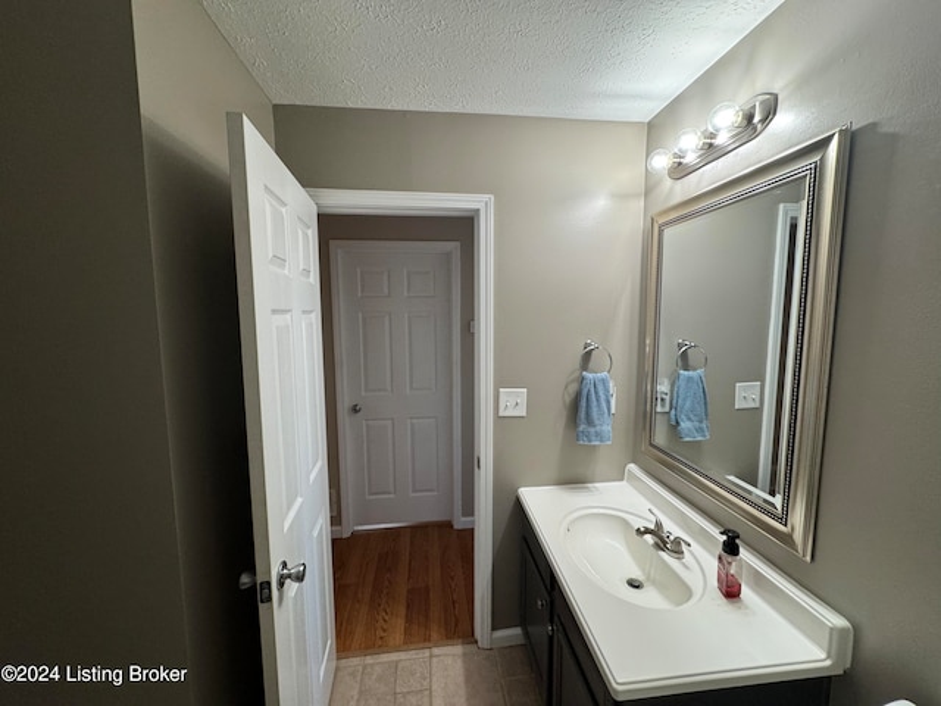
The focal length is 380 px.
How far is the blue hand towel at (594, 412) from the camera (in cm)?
157.0
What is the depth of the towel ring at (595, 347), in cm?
163.8
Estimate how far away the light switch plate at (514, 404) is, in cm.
162.3
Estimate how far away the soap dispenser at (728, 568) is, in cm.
100.8
